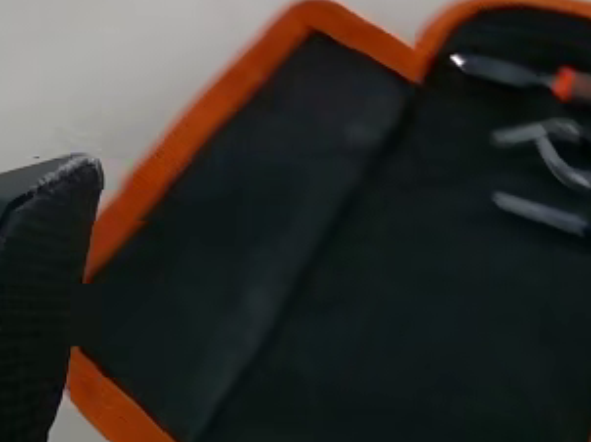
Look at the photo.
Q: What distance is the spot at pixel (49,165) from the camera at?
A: 9.3 cm.
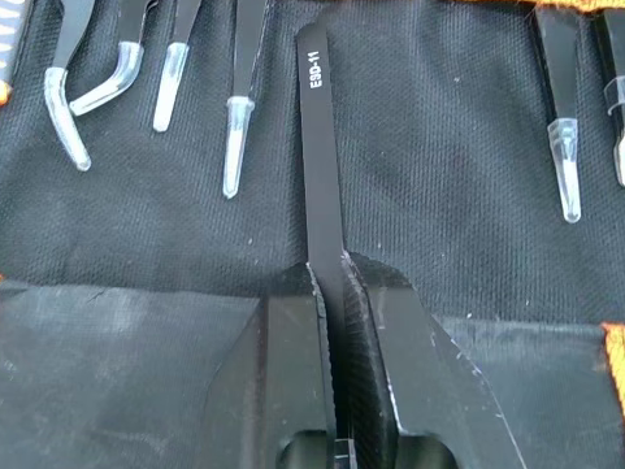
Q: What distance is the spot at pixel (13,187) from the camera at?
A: 10.9 cm.
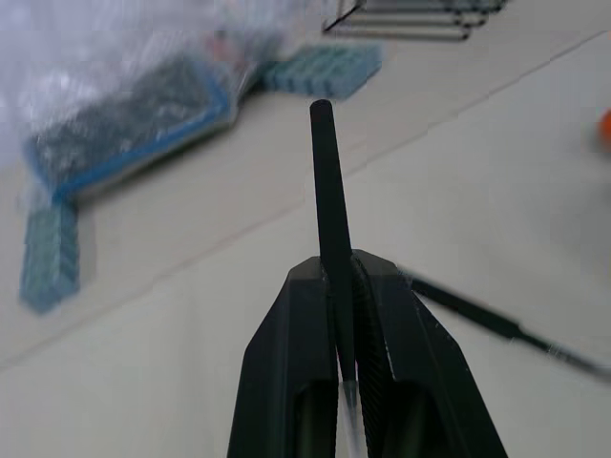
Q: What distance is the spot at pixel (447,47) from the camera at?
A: 32.7 cm.
